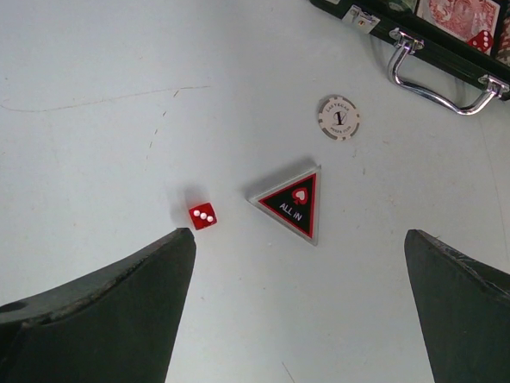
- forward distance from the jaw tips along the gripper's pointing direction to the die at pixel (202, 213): 8.6 cm
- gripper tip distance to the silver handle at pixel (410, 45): 25.9 cm
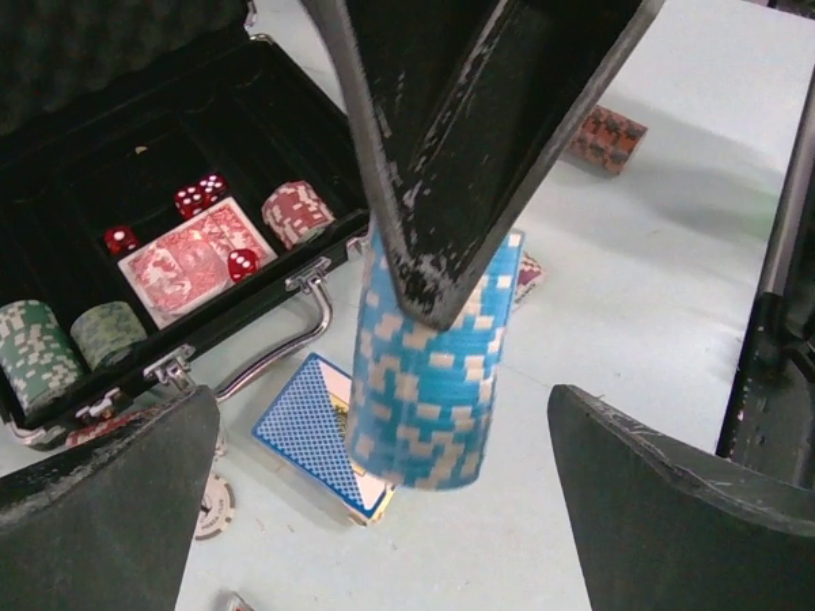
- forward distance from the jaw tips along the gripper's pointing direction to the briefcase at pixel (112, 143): 31.0 cm
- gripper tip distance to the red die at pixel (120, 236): 32.2 cm
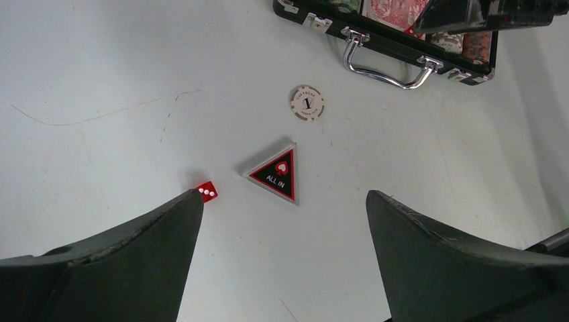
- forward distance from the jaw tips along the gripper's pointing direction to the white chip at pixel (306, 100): 18.4 cm
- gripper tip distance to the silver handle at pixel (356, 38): 24.9 cm
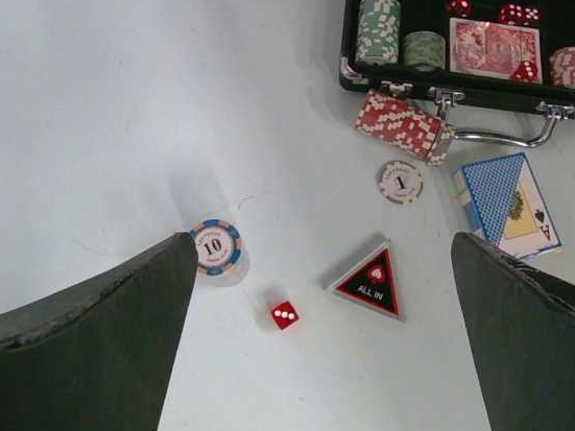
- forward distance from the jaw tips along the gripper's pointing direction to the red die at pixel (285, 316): 6.3 cm
